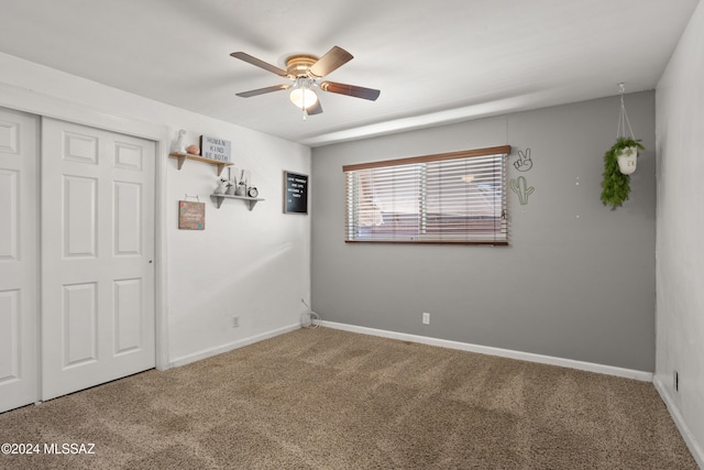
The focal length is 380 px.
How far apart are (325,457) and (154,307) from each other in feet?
7.15

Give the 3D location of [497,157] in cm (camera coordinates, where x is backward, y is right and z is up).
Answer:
(-377, 143, 76)

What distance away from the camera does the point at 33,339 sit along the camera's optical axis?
8.87ft

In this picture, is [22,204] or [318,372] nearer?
[22,204]

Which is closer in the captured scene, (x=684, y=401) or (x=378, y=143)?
(x=684, y=401)

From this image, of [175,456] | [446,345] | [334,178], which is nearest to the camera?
[175,456]

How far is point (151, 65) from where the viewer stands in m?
2.69

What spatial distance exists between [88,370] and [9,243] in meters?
1.09

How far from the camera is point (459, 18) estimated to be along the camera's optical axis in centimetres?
209

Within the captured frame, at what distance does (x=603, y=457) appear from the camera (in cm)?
206

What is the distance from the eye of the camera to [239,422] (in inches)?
96.0

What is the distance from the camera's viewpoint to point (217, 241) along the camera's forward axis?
12.8ft

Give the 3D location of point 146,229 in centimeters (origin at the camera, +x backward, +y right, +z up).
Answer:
(-335, -179, 5)

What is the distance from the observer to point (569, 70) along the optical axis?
2.75 metres

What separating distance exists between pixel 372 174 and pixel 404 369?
227 centimetres

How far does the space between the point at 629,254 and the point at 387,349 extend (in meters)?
2.31

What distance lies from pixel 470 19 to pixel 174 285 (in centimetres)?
313

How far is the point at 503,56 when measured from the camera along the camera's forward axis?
2543mm

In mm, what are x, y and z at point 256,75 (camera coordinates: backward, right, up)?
(-2830, -702, 1176)

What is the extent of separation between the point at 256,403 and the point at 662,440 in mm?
2508

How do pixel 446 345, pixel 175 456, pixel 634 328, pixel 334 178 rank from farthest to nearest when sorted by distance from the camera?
pixel 334 178 → pixel 446 345 → pixel 634 328 → pixel 175 456

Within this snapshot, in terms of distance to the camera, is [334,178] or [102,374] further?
[334,178]

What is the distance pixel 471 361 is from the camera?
357cm
